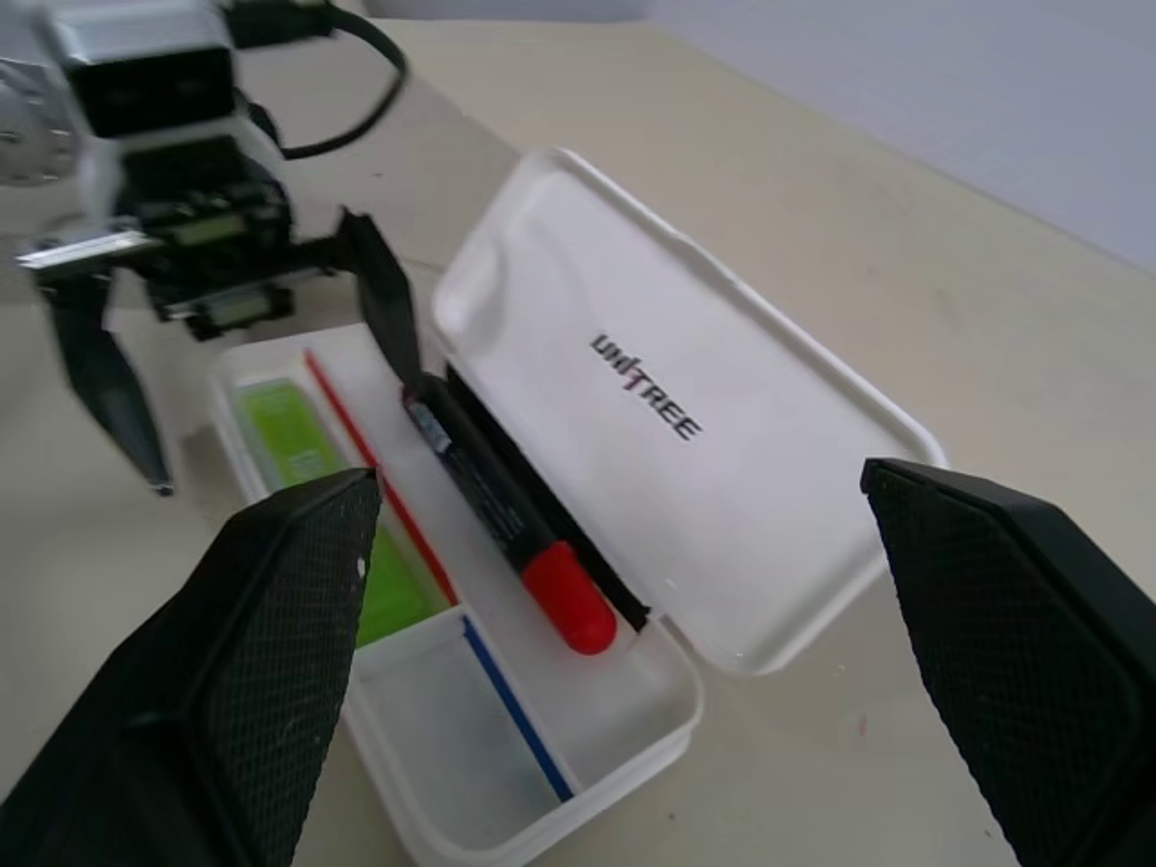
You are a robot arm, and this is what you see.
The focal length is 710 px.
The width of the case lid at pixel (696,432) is 83 millimetres.
